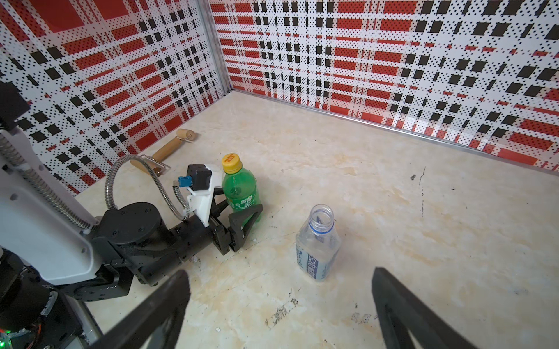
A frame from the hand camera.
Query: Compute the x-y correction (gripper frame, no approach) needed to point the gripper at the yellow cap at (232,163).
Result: 82 millimetres left; 43 millimetres down
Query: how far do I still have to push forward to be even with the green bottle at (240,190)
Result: 231 millimetres
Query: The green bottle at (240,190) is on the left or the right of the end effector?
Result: left
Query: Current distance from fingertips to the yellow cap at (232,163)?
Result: 245 millimetres
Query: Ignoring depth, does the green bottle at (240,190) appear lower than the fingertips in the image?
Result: no
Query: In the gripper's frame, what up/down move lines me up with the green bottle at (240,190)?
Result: 93 millimetres down
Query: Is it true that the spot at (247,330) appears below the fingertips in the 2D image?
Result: yes
